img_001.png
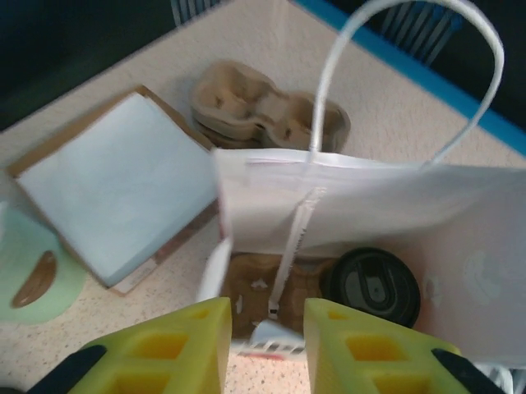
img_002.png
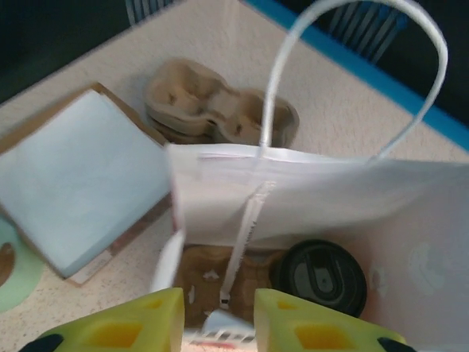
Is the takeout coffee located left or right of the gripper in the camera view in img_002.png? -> right
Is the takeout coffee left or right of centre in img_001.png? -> right
